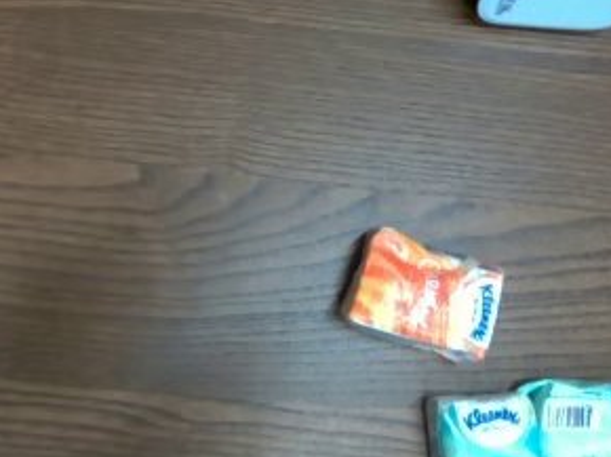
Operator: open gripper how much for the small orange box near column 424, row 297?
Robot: 5.0 cm
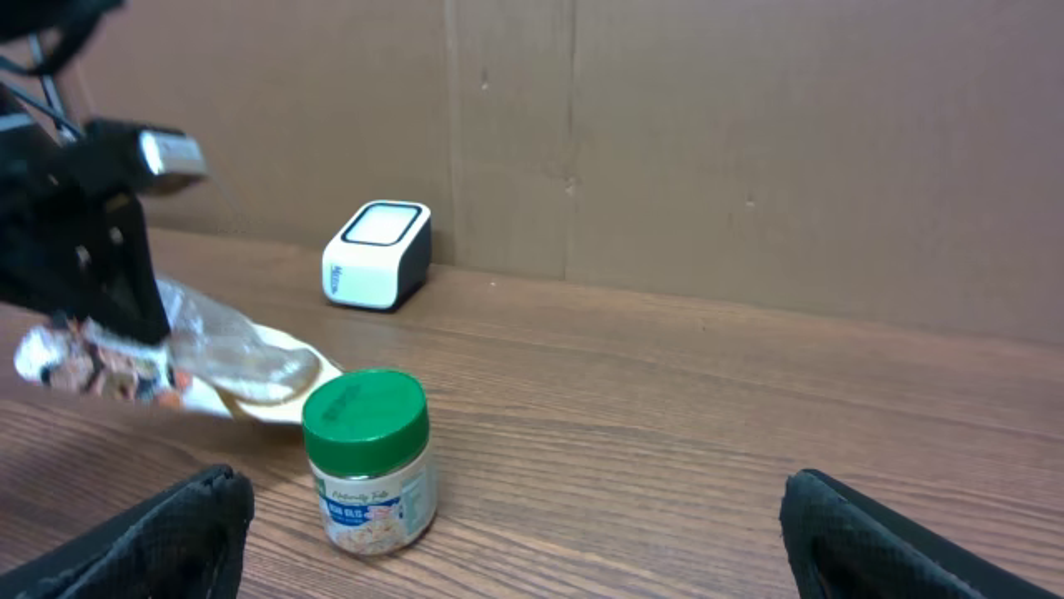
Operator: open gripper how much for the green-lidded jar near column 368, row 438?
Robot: 6.1 cm
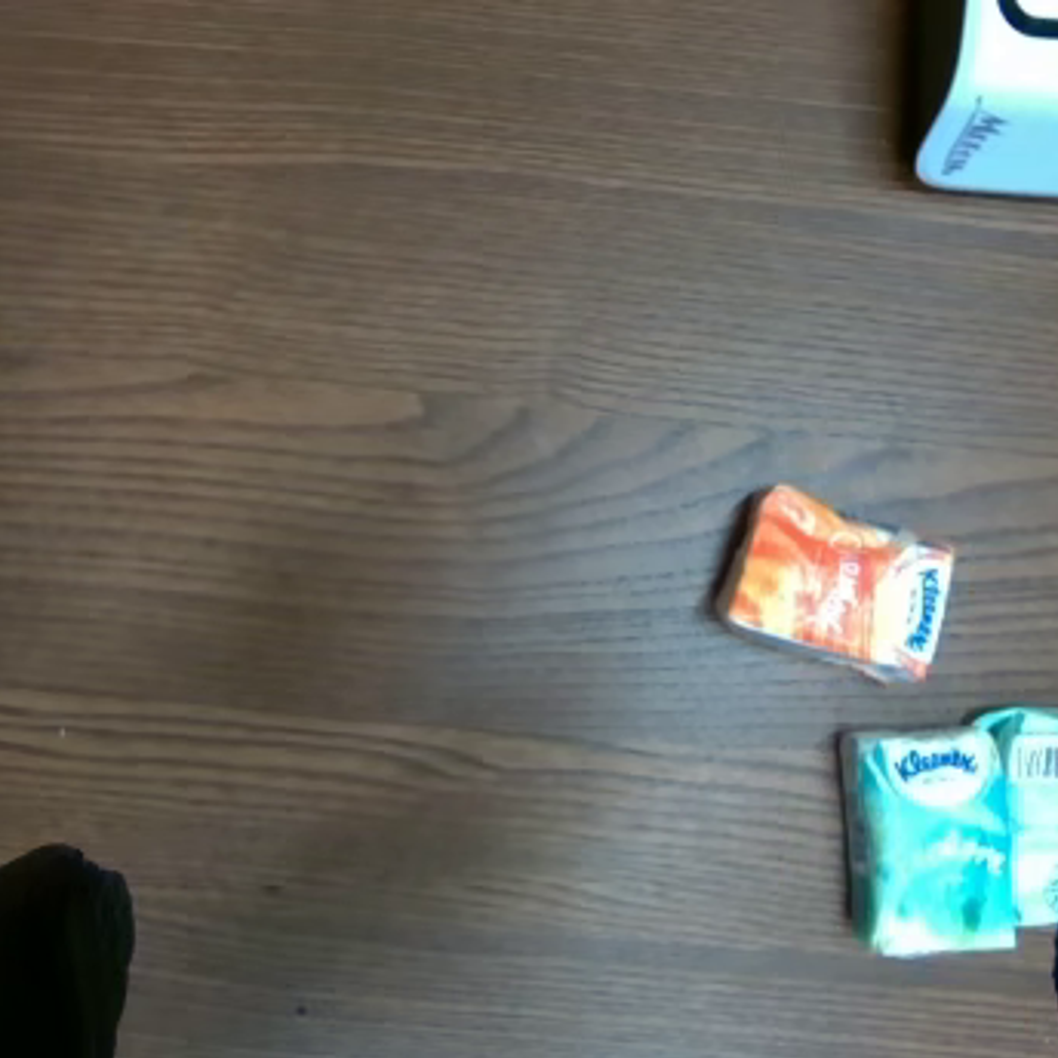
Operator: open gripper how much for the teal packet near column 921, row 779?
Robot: 5.5 cm
